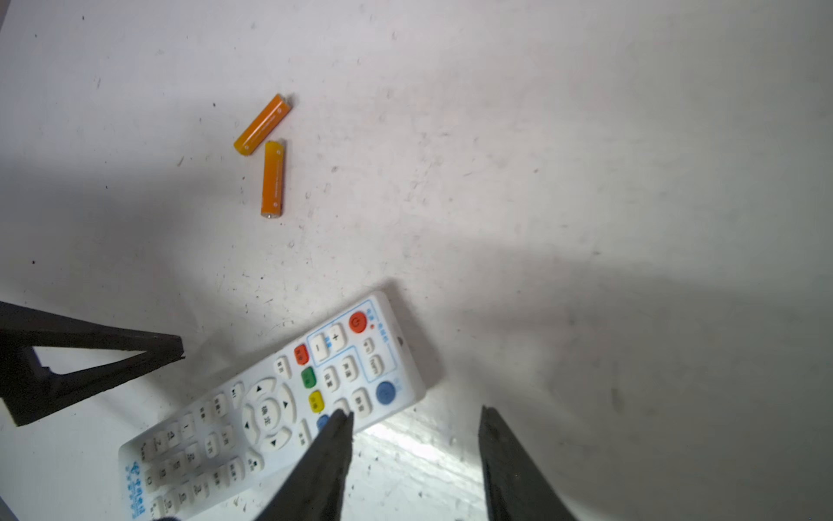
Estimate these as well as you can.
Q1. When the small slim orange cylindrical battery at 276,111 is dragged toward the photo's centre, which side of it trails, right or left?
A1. left

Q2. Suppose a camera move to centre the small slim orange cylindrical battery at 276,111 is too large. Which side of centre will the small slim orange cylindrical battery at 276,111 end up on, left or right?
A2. right

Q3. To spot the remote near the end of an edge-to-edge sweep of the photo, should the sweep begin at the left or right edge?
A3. right

